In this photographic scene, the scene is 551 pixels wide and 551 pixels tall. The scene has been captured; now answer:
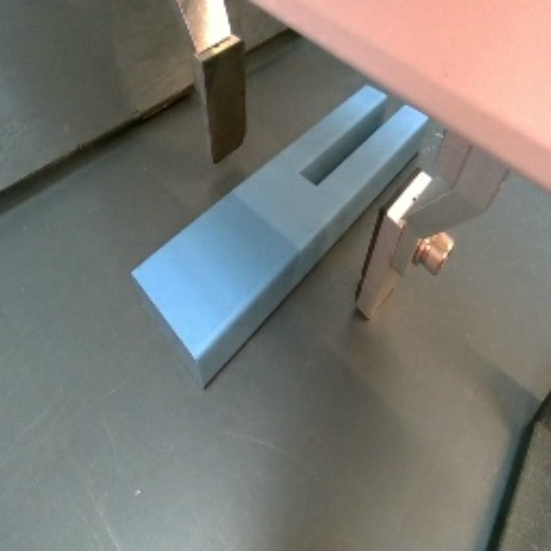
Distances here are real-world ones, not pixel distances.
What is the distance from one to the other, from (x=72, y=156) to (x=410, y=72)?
0.562 ft

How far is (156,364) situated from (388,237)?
86mm

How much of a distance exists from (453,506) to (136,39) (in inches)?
8.57

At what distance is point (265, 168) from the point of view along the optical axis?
5.95 inches

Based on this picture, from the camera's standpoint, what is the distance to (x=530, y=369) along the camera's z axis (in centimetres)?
11.8

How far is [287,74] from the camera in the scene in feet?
0.76

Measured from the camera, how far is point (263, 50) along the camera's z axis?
0.24 meters

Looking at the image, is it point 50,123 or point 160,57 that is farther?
point 160,57

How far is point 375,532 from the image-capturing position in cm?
9.3

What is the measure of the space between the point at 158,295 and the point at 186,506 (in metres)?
0.05

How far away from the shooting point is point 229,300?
0.11 metres

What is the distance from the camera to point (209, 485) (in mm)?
99

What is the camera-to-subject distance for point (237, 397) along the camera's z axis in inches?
4.46

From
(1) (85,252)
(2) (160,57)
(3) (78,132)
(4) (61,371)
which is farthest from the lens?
(2) (160,57)

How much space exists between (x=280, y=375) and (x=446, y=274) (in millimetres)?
78

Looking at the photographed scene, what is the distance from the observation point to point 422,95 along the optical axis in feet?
0.21

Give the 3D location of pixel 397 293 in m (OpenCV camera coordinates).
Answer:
(0.051, 0.005, 0.135)

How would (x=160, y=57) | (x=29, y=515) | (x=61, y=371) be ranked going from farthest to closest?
(x=160, y=57)
(x=61, y=371)
(x=29, y=515)

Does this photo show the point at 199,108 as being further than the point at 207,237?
Yes

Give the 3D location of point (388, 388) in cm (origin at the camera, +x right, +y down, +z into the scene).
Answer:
(4.1, 2.8, 11.5)

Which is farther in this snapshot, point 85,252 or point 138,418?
point 85,252

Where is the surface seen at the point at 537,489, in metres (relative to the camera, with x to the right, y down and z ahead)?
(0.073, 0.044, 0.092)

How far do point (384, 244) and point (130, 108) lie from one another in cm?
15.1
